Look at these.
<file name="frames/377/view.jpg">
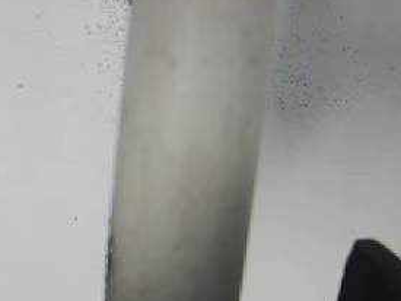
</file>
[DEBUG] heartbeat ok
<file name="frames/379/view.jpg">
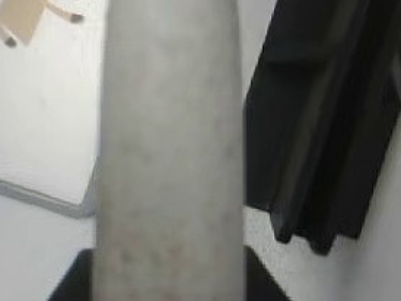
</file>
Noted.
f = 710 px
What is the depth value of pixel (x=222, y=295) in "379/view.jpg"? 8.3 centimetres
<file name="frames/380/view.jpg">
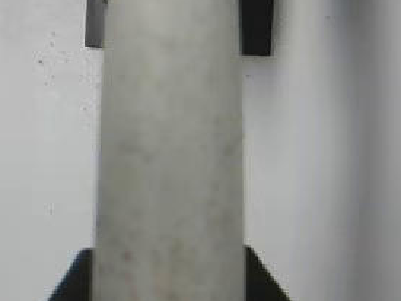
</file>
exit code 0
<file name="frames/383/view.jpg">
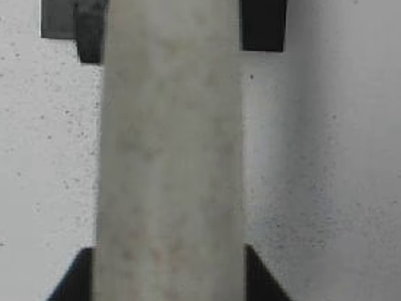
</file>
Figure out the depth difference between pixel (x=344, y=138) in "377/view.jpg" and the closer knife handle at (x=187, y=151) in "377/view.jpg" 16.2 centimetres
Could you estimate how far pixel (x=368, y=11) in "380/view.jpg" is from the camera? 29.8 centimetres
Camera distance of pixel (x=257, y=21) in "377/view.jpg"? 8.4 centimetres
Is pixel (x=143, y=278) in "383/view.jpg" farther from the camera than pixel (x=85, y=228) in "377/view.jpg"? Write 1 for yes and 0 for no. 0
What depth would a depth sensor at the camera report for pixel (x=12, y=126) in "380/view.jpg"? 30.8 centimetres
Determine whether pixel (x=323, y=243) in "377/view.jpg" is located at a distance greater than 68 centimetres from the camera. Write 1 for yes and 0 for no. 0
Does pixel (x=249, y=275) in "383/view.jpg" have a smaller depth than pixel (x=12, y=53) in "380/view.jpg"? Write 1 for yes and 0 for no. 1
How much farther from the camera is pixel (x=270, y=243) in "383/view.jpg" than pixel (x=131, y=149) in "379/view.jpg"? 16.5 centimetres
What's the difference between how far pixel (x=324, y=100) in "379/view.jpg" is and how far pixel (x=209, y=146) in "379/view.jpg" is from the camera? 18.1 centimetres
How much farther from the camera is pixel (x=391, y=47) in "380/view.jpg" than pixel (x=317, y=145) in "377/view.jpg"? 4.7 centimetres
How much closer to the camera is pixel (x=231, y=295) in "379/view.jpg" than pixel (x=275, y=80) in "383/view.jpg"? 15.1 centimetres
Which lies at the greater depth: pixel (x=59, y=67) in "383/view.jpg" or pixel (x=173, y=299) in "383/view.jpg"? pixel (x=59, y=67) in "383/view.jpg"
